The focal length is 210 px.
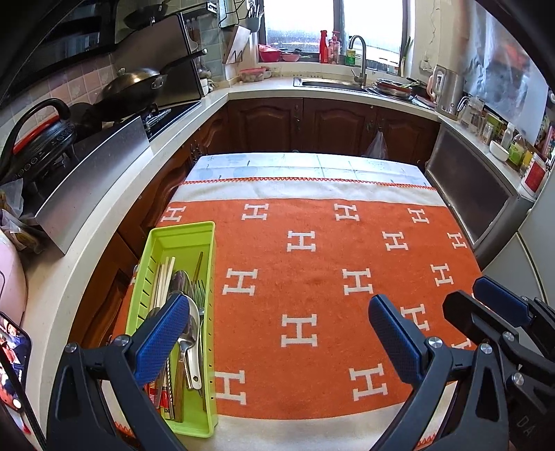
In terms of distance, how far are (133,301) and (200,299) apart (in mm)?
98

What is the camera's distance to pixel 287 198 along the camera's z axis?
1.393 feet

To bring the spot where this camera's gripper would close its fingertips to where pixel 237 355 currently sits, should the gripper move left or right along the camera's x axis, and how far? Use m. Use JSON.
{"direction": "left", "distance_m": 0.048}

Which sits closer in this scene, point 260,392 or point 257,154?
point 260,392

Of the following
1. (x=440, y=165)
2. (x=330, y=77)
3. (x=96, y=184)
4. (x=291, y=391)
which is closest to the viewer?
(x=291, y=391)

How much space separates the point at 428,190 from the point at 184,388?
654 mm

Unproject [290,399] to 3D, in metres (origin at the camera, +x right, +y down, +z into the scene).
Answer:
(0.017, 0.191, 0.196)

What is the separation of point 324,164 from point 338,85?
872 mm

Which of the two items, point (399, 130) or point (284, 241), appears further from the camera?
point (399, 130)

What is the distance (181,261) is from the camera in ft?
1.067

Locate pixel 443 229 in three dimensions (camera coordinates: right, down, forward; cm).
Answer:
(36.7, -1.5, 36.2)

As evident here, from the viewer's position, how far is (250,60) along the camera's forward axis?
100.2 cm

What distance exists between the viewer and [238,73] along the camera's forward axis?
1.004m

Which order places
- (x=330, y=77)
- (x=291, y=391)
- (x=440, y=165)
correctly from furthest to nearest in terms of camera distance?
(x=330, y=77)
(x=440, y=165)
(x=291, y=391)

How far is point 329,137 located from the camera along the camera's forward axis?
95.5cm

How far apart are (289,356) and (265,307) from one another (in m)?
0.075

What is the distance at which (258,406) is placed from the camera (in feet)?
0.625

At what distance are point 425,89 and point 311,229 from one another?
4.514 ft

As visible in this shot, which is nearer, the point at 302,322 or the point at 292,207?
the point at 302,322

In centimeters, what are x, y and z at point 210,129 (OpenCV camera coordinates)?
(-25.4, -41.3, 73.1)

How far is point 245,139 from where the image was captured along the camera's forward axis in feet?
3.262

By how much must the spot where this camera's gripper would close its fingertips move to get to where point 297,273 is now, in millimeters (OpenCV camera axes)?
(31, 20, 183)

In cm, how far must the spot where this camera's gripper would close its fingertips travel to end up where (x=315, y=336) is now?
16.0

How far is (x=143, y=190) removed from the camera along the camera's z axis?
398 mm

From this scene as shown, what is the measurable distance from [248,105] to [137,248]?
0.807 m

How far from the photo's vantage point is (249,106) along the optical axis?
862 mm

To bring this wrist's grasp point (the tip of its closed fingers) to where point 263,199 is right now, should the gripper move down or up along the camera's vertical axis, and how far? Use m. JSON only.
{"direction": "up", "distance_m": 0.107}
